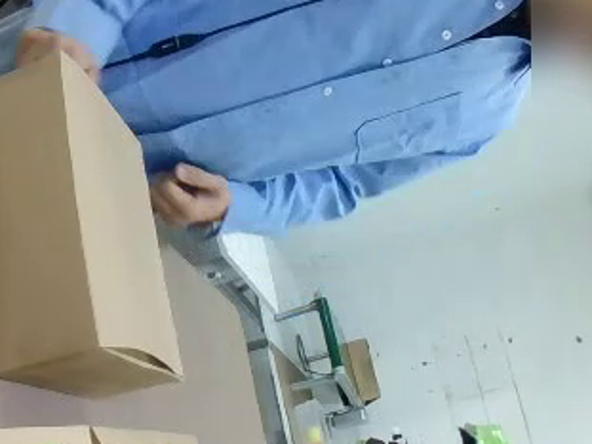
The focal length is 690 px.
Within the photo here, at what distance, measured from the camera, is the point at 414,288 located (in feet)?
14.032

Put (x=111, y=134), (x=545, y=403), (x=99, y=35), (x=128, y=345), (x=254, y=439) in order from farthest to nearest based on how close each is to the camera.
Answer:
(x=545, y=403)
(x=254, y=439)
(x=99, y=35)
(x=111, y=134)
(x=128, y=345)

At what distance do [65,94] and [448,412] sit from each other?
3.764m

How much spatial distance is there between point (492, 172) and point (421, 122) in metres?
3.513

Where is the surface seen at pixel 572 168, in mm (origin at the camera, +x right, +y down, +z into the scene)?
(1787, -358, 4235)

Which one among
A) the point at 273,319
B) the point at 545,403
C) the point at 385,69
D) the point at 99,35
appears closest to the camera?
the point at 99,35

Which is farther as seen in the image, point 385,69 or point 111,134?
point 385,69

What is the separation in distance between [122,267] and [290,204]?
1.551 feet

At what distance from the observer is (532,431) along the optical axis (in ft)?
12.387

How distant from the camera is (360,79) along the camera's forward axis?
801 millimetres

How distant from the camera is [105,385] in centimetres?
55.2

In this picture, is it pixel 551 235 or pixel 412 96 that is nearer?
pixel 412 96

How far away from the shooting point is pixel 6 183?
18.66 inches

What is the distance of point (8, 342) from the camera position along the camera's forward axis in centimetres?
43.8

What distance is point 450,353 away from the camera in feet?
13.297

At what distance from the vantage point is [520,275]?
4255mm

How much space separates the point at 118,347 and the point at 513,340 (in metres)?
3.938

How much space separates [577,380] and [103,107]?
396.5 cm

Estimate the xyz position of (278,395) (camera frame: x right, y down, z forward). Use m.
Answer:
(-0.051, 0.536, 2.097)

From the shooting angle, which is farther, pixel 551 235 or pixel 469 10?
pixel 551 235

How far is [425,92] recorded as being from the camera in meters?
0.819

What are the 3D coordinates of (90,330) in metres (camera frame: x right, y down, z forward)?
(-0.133, 0.069, 0.429)

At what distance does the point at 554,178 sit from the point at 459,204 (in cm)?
65.9
